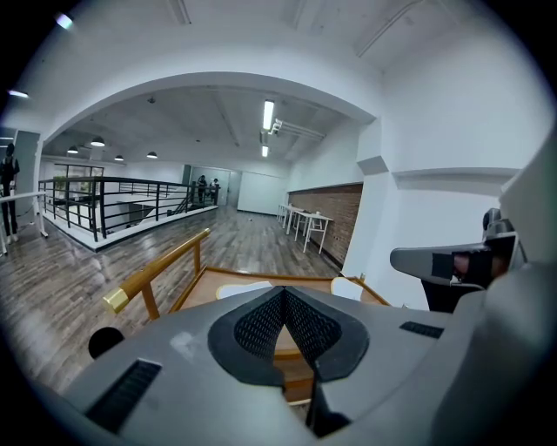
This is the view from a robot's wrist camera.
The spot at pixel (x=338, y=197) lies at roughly 2.45 metres from the camera.
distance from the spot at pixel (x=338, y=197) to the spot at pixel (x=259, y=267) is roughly 1.93 metres
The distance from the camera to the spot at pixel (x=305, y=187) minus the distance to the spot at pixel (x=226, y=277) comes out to 3.46 metres.
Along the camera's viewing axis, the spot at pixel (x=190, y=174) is 4.64 metres out.
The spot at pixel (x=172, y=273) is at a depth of 1.16 metres.
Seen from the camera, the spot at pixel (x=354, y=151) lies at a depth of 1.84 metres.
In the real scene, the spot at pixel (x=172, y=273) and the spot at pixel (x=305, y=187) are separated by 3.71 metres, point to point.
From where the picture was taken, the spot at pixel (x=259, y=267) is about 1.76 metres away.
